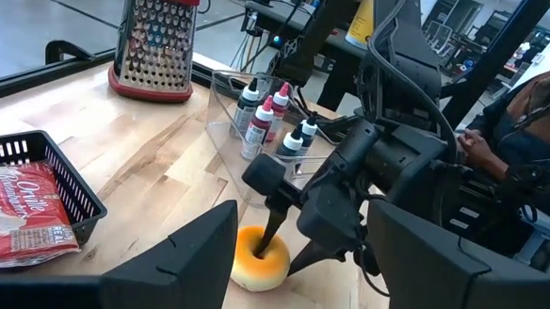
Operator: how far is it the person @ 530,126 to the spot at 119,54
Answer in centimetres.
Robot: 135.9 cm
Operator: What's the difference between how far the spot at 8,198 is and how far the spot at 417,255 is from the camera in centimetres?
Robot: 18.4 cm
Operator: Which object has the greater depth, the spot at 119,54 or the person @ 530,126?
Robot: the person @ 530,126
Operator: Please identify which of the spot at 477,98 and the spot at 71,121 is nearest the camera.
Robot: the spot at 71,121
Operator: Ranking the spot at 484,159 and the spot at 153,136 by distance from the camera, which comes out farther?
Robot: the spot at 484,159
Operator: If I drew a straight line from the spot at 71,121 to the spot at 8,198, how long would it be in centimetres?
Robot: 23.8 cm
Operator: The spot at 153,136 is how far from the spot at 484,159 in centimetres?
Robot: 116.1 cm
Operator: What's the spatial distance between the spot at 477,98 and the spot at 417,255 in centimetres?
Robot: 66.0 cm
